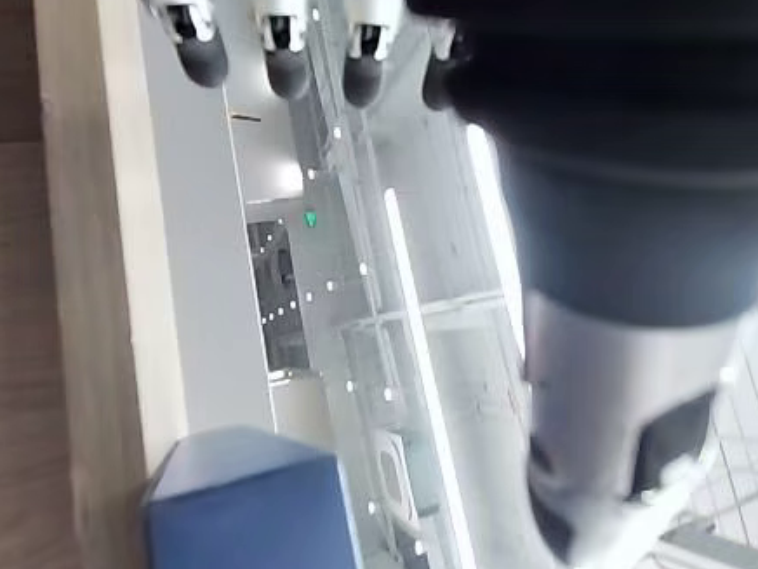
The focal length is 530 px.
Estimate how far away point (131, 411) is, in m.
0.100
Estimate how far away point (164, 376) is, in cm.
12.7
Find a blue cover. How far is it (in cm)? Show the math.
Pixel: (246, 514)
Endpoints: (145, 522), (350, 522)
Size in the image = 350 − 145 = 205 px
True size ≈ 3.2 cm
Depth = focal length × true size ÷ size in the image = 530 × 3.2 ÷ 205 = 8.3 cm
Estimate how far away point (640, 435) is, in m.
0.062
